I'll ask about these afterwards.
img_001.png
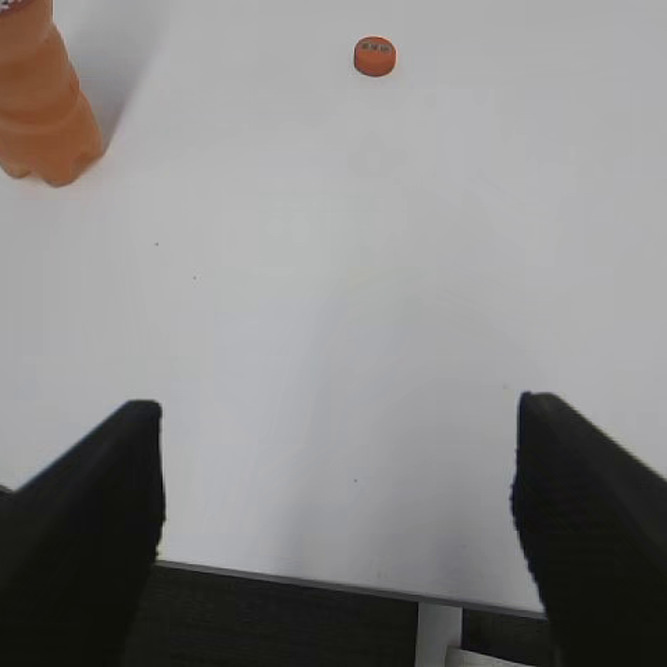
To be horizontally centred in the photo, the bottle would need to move right.
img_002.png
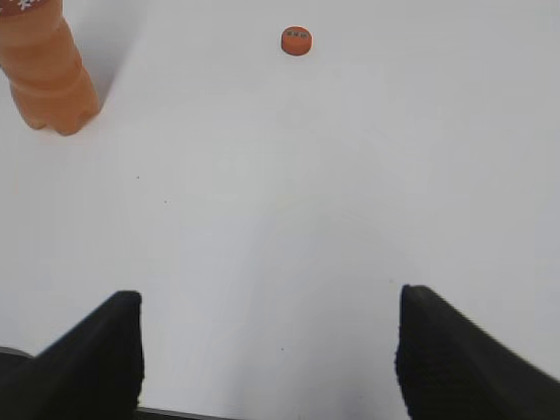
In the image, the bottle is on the left.
